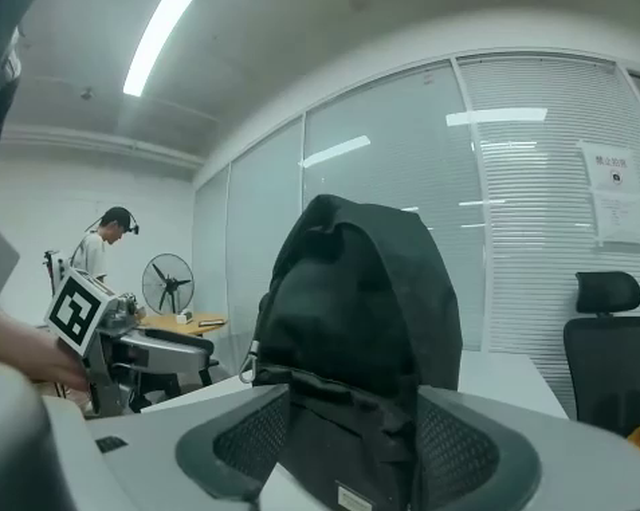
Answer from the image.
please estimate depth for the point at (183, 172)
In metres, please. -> 2.765 metres
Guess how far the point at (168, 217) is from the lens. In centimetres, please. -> 255.8 centimetres
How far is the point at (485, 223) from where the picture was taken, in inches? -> 28.6 inches
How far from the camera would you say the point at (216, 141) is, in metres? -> 2.458 metres
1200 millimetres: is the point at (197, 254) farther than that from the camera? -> Yep
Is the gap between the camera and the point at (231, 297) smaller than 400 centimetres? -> Yep
